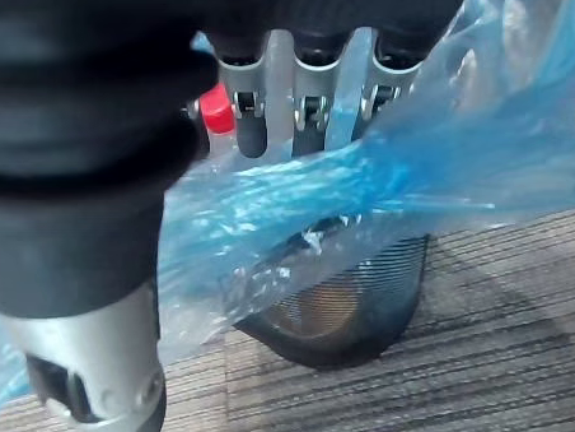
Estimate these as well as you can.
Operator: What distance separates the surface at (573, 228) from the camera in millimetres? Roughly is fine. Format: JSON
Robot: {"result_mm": 360}
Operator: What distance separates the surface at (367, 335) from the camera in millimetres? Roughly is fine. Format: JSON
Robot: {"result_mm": 332}
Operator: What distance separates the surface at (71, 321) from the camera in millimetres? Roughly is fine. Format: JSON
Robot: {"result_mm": 86}
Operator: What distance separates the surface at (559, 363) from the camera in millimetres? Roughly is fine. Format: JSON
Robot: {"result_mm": 303}
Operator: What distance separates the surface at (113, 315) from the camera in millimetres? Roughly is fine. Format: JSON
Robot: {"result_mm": 92}
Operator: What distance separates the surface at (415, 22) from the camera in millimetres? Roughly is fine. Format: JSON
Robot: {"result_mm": 71}
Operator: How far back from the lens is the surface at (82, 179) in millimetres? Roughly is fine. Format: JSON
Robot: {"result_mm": 65}
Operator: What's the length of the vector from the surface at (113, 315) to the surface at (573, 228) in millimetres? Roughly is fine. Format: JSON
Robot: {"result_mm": 403}
